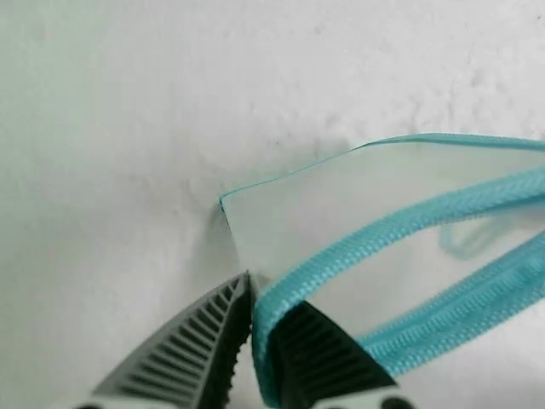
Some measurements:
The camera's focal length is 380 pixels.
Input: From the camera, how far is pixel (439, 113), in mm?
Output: 307mm
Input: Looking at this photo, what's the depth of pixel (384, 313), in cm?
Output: 28.5cm
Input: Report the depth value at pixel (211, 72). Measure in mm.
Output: 327mm
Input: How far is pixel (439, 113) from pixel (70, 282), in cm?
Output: 32.1cm
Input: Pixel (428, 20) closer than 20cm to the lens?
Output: no
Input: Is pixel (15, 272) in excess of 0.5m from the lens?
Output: no
